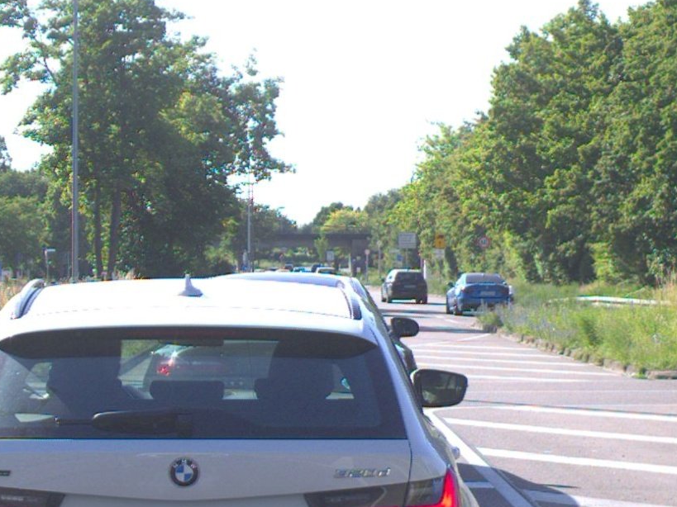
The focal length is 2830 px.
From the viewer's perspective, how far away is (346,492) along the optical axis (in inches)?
302

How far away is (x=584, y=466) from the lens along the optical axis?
21.5 meters

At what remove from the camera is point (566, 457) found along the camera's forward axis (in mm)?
22309

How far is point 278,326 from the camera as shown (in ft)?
27.1

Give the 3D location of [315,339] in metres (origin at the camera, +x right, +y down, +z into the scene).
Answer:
(-0.07, 0.24, 8.03)

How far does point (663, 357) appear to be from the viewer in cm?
4252

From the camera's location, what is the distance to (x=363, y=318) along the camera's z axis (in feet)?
28.0

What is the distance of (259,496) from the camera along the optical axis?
767 cm

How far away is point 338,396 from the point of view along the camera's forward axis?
7.86 m

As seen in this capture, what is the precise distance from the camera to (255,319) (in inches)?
325
